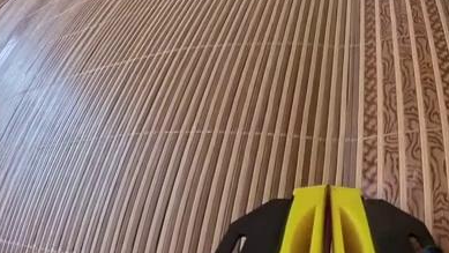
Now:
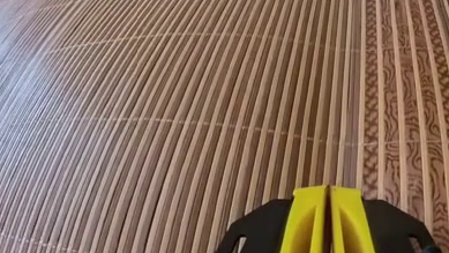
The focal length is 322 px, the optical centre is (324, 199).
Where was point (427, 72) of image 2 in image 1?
[427, 58]
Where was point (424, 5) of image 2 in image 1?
out of view
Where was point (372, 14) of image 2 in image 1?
[370, 7]
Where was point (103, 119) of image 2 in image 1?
[118, 135]
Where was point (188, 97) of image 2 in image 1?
[193, 108]
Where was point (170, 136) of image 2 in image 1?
[177, 146]
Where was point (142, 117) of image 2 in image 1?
[152, 130]
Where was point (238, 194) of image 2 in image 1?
[239, 197]
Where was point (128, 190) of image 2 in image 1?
[141, 199]
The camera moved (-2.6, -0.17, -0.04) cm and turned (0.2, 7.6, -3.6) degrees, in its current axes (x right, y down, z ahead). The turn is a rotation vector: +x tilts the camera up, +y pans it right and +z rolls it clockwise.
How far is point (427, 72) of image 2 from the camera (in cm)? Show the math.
Same point in image 1: (427, 58)
Lens distortion: too large to triangulate
Depth by eye ≈ 22.4 cm
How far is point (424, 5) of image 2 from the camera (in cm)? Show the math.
Same point in image 1: out of view, so can't triangulate
Depth by eye ≈ 26.2 cm
